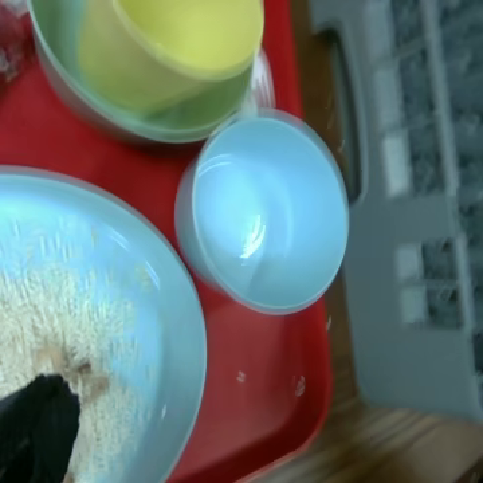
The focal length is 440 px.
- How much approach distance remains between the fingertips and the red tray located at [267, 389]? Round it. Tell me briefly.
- Estimated 0.16 m.
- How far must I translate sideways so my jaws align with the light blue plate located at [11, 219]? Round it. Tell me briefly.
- Just about 0.13 m to the left.
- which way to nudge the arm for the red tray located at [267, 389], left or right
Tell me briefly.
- Left, I think.
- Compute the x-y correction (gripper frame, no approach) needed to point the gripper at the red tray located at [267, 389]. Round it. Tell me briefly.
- Move 0.01 m to the left and 0.15 m down.
